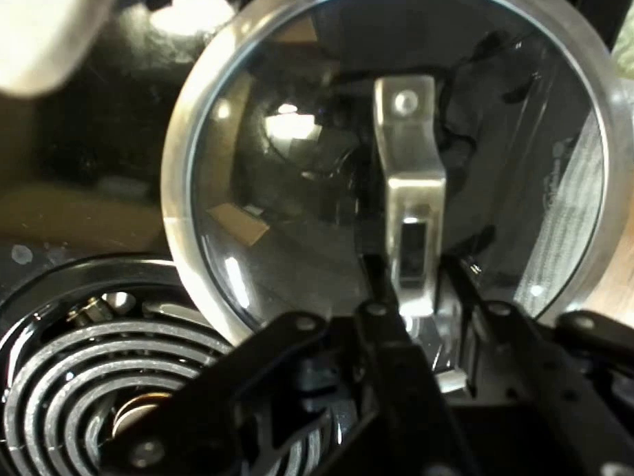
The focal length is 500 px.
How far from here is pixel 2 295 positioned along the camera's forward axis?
0.279 meters

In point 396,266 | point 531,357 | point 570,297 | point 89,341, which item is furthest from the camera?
point 89,341

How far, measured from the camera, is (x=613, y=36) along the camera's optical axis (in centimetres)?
21.8

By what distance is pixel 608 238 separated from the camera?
0.624 ft

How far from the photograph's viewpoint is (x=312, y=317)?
123 millimetres

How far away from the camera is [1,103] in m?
0.240

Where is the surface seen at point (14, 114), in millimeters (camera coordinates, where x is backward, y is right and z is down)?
(-242, -143, -59)

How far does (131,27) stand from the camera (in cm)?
22.3

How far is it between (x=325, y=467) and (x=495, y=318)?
0.204 ft

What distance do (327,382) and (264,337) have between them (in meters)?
0.020

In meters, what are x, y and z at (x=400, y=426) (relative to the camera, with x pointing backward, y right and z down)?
(-0.079, 0.013, 0.030)

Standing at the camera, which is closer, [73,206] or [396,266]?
[396,266]

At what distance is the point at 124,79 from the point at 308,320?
16.9 cm

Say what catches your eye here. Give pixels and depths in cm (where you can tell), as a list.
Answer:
- lid [305,269]
- coil burner [112,379]: 28.7 cm

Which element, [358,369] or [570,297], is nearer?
[358,369]

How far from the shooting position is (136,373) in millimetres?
289

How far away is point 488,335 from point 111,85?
20.1 cm

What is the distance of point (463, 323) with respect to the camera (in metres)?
0.137
